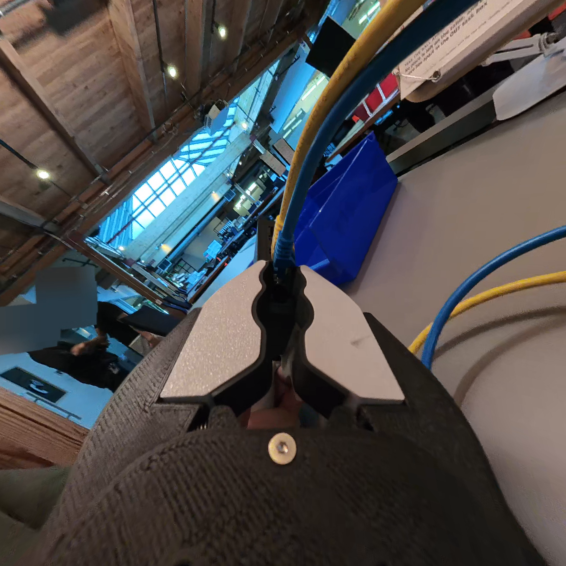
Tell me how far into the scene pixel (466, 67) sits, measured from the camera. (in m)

0.298 metres

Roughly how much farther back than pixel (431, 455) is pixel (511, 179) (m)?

0.183 metres

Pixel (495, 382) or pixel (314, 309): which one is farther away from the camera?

pixel (495, 382)

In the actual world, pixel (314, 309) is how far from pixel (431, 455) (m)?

0.054 metres

